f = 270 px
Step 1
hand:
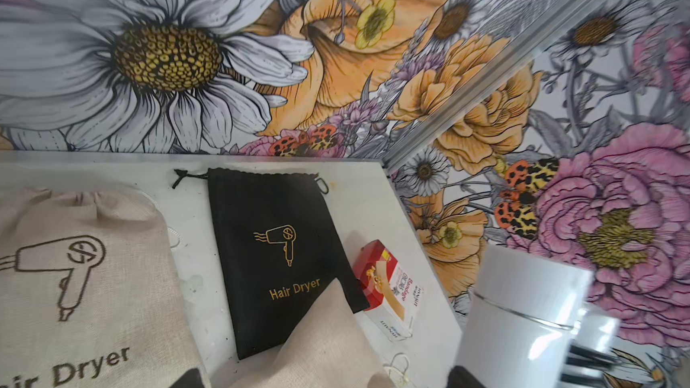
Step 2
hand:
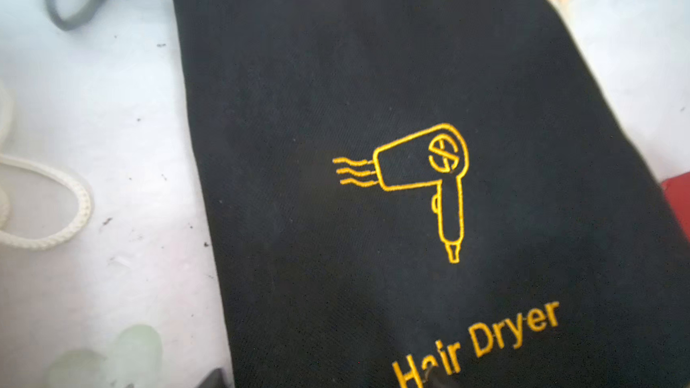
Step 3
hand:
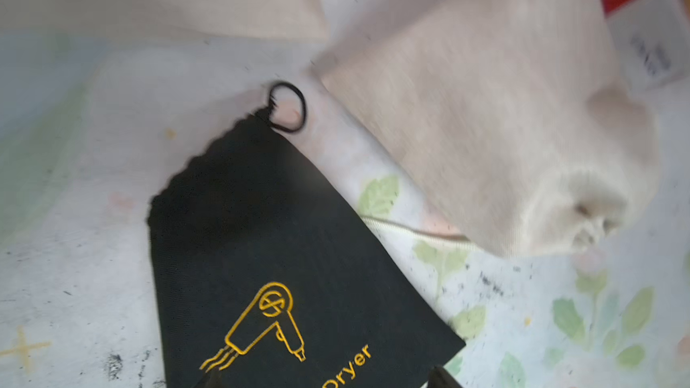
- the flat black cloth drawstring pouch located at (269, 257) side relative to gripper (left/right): left
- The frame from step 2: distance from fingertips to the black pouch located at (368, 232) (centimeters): 5.9
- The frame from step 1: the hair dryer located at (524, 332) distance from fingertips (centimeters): 16.1
